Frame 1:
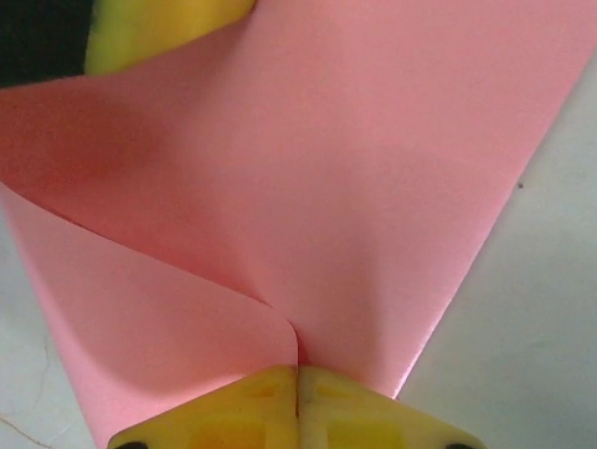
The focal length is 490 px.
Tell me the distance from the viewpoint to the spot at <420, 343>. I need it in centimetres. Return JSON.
{"answer_cm": 8.5}
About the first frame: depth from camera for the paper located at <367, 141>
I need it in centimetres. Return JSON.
{"answer_cm": 8.1}
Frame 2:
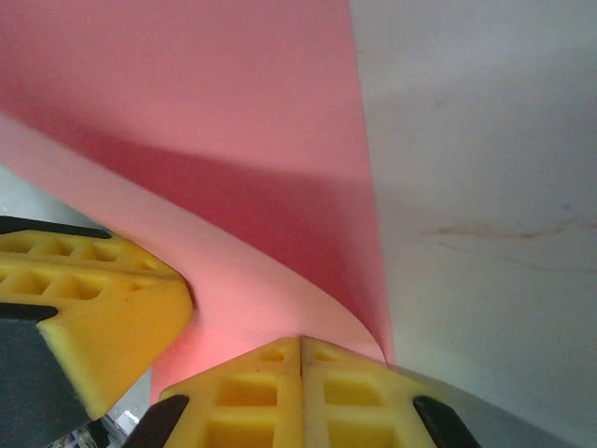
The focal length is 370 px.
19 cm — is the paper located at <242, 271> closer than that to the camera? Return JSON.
{"answer": true}
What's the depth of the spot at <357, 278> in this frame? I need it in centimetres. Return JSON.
{"answer_cm": 7.2}
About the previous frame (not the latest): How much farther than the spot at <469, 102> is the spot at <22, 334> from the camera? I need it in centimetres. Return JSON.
{"answer_cm": 5.6}
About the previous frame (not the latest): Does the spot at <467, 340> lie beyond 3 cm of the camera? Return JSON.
{"answer": true}
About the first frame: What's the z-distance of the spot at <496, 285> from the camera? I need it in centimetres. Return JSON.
{"answer_cm": 7.8}
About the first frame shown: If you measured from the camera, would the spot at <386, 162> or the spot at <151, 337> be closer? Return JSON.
{"answer": "spot at <386, 162>"}
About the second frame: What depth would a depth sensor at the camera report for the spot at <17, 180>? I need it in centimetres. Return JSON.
{"answer_cm": 19.0}
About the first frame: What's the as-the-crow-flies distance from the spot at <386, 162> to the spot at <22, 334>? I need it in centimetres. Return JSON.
{"answer_cm": 11.0}
